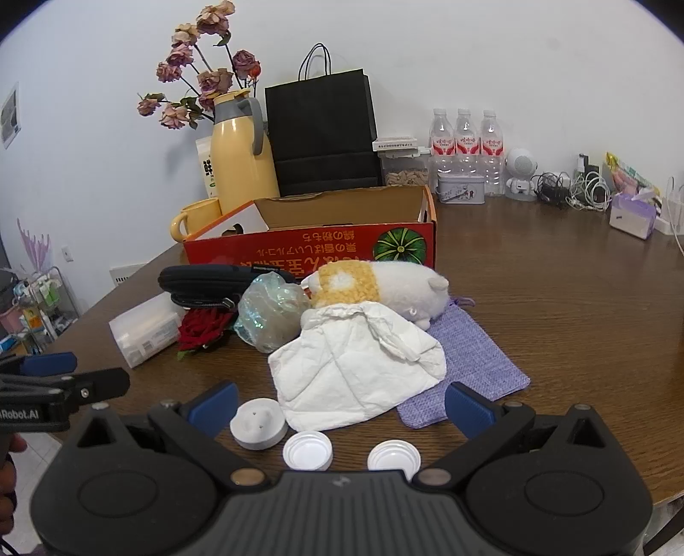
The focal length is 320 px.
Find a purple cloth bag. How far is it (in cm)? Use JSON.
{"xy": [476, 362], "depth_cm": 22.9}
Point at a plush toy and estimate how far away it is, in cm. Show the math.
Position in the image: (409, 288)
Edges: (311, 274), (447, 302)
Size in the image = sqrt((447 - 311)^2 + (302 - 274)^2) = 139 px
Actual size ≈ 12.0 cm
Distance = focal length * actual size / size in the image = 320 * 12.0 / 139 = 27.6 cm
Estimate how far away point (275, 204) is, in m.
0.575
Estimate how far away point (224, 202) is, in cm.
64.5
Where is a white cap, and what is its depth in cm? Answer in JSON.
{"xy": [307, 450], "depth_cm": 17.9}
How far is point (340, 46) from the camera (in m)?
0.617
